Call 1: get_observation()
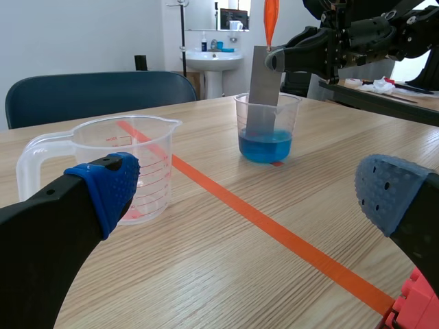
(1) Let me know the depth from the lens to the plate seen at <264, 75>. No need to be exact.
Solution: Roughly 0.36 m
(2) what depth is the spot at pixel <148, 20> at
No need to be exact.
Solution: Roughly 2.23 m
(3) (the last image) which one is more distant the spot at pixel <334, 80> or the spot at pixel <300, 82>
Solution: The spot at pixel <300, 82>
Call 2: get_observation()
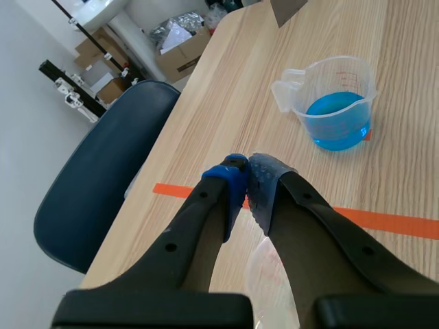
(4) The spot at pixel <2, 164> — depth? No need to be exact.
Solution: Roughly 1.29 m
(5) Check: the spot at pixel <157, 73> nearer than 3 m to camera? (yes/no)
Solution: Yes
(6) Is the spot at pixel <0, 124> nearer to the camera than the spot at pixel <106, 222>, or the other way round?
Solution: The spot at pixel <106, 222>
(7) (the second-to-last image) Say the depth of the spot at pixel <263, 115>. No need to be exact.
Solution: Roughly 0.34 m
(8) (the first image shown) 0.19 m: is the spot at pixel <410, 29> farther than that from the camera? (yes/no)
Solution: Yes
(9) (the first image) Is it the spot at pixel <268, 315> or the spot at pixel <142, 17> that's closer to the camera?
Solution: The spot at pixel <268, 315>
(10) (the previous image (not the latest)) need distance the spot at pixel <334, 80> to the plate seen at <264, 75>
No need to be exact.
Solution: Roughly 0.09 m
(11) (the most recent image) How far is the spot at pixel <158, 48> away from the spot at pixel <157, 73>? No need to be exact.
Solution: Roughly 0.20 m
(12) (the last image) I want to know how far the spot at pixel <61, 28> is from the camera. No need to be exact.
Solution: Roughly 2.12 m
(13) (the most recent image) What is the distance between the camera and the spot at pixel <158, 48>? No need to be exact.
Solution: Roughly 2.20 m
